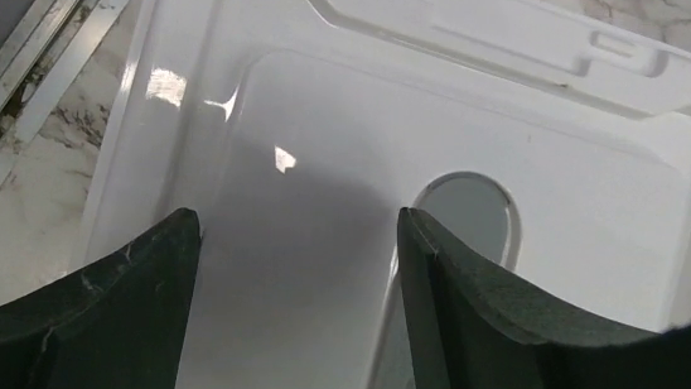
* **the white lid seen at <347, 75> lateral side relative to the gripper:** right
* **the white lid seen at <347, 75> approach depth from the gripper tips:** 4 cm
